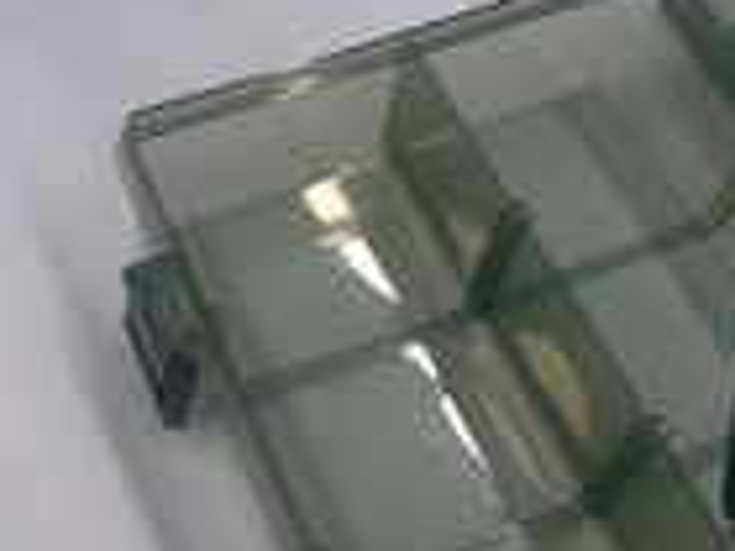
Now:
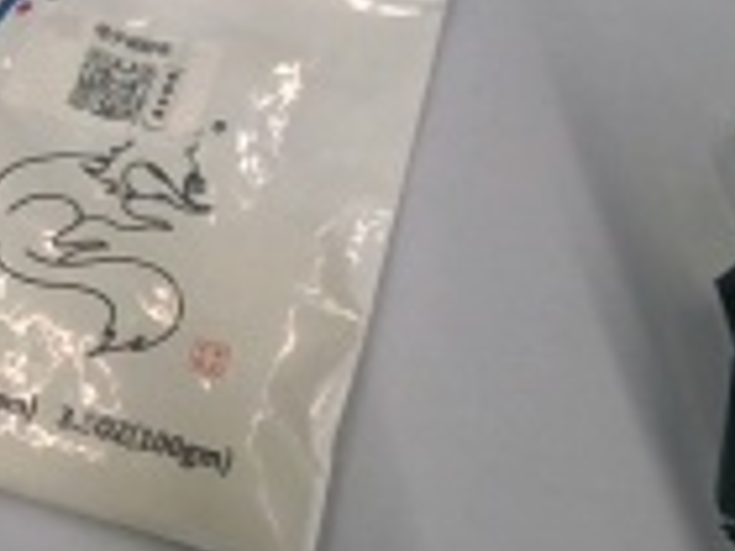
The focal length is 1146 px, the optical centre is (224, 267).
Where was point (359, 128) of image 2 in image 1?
out of view
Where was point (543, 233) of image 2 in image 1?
[26, 316]
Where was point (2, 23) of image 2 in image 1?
out of view
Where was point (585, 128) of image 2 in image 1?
[50, 248]
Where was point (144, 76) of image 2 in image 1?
out of view
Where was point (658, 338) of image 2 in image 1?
[102, 368]
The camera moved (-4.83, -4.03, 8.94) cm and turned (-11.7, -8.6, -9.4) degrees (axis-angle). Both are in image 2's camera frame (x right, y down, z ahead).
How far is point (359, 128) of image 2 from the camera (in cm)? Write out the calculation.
In image 1: out of view, so can't triangulate
Estimated depth ≈ 16.8 cm
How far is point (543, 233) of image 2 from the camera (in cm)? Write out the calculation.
In image 1: (26, 316)
Lens distortion: small
With the camera's turn undone = (26, 316) rotated by (11.7, 8.6, 9.4) degrees = (212, 63)
Disparity in x = 212 − 543 = -331 px
Pixels from centre = 212 − 224 = -12 px
Depth = (focal length × move right − pixels from centre × move ahead) ÷ disparity = (1146 × (-4.83) − (-12) × 8.94) ÷ (-331) = (-5535.18 − (-107.28)) ÷ (-331) = -5427.9 ÷ (-331) = 16.4 cm
